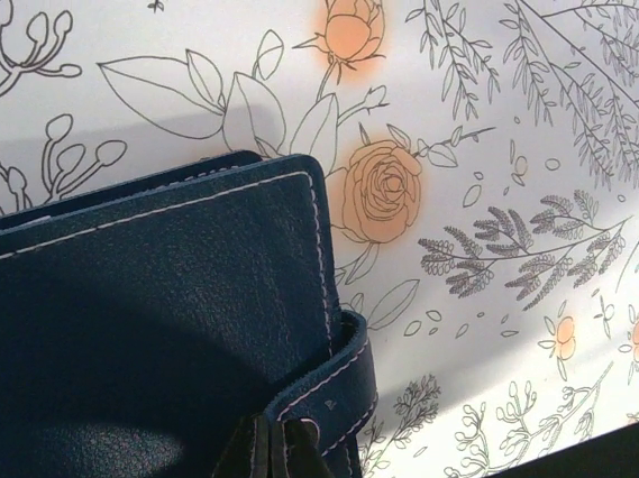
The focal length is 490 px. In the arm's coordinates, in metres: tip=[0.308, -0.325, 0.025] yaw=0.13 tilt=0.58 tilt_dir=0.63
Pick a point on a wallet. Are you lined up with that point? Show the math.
Wallet: pixel (118, 319)
Going straight down, the gripper lands at: (229, 406)
Error right in the picture ≈ -0.027 m
Error up in the picture ≈ 0.029 m
Picture right, in the arm's axes = (cos(yaw), sin(yaw)) = (cos(0.13), sin(0.13)) = (0.992, 0.130)
Picture up, in the arm's axes = (-sin(yaw), cos(yaw)) = (-0.130, 0.992)
Move = error right × picture right + error up × picture up = -0.027 × (0.992, 0.130) + 0.029 × (-0.130, 0.992) = (-0.031, 0.025) m
New position = tip + move = (0.308, -0.325) + (-0.031, 0.025) = (0.277, -0.300) m
Length of the move = √((-0.031)² + 0.025²) = 0.040 m
Lined up (within 0.02 m)? 0.040 ≥ 0.02, so no
